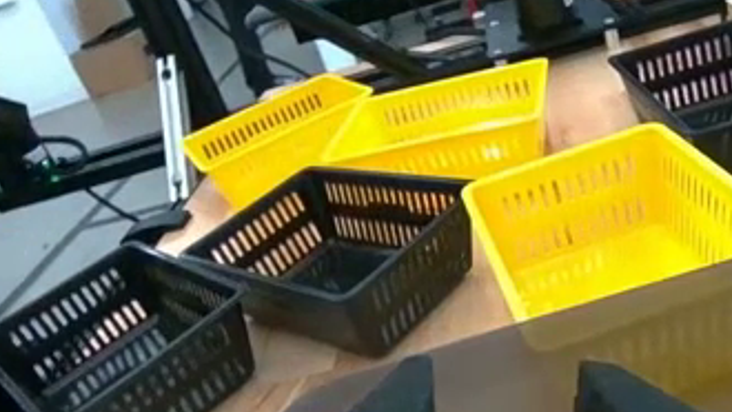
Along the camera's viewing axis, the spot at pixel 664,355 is 0.232 m out.
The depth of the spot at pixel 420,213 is 0.442 m.
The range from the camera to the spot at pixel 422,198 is 0.434 m.
